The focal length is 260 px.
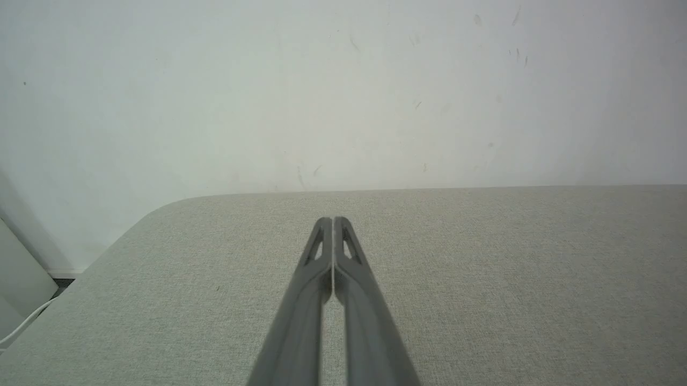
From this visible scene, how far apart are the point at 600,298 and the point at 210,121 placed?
24.44 inches

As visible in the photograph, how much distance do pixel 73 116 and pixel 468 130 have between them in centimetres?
80.3

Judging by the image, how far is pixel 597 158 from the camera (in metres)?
0.55

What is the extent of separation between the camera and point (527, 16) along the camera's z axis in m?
0.42

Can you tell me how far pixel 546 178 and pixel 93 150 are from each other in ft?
3.28

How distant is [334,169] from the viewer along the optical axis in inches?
22.54

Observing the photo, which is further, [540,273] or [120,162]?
[120,162]

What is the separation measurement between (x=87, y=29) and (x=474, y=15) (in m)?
0.66

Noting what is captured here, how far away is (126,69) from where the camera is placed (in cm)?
46.4

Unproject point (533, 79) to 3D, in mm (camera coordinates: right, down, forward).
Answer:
(353, -195, 470)

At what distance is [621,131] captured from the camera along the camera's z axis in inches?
20.31

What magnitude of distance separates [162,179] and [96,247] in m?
0.35

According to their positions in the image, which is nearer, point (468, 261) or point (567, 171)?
point (468, 261)

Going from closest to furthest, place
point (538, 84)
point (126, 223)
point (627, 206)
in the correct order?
point (627, 206), point (538, 84), point (126, 223)

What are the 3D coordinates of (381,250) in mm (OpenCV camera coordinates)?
(45, 75, 300)

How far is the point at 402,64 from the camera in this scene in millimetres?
460

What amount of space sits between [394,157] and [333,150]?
0.13 metres

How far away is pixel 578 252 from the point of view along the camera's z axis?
27.0cm

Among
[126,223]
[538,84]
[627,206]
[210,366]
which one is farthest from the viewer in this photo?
[126,223]

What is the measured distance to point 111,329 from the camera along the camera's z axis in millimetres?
243

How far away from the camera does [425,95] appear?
488 mm

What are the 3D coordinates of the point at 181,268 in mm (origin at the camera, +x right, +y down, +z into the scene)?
(-194, 101, 313)

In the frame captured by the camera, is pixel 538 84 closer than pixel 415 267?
No
